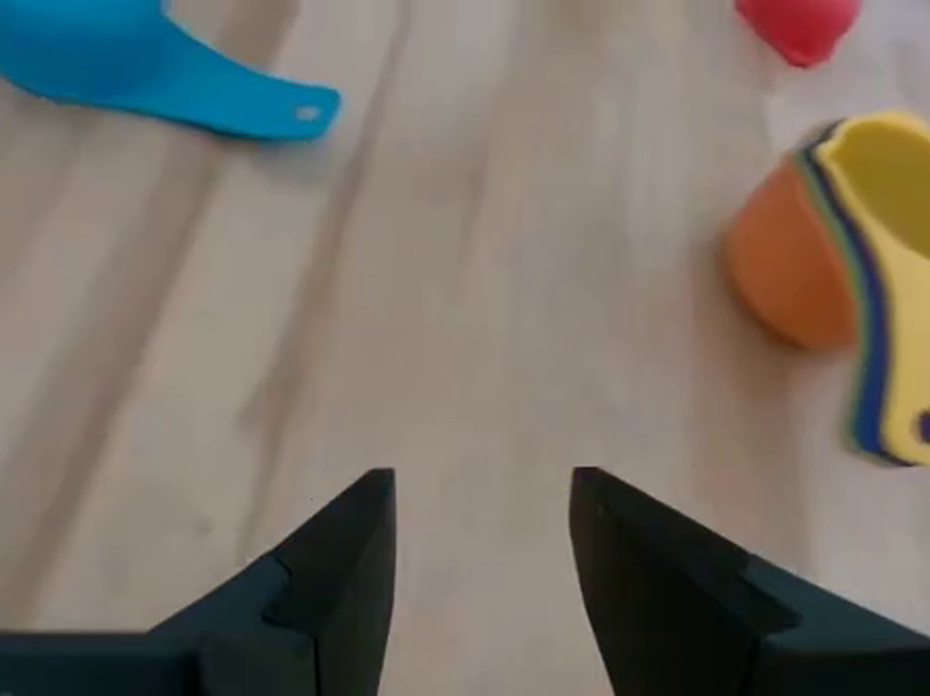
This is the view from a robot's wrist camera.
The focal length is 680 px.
Operator: Does the orange cup @ (785, 259) lie on the left-hand or right-hand side of the gripper?
Robot: right
Operator: how far r the fingers from the light blue cup @ (101, 53)
Measure in mm. A rough figure will do. Digits only.
Robot: 209
Operator: Suppose you drive the end effector forward by 280 mm. Would you still come up short of the orange cup @ (785, 259)?
Robot: No
Operator: Find the gripper-frame vertical offset from the pointing axis to the orange cup @ (785, 259). Measure in mm. A rough figure will do. Digits only. Positive means down.
Robot: -10
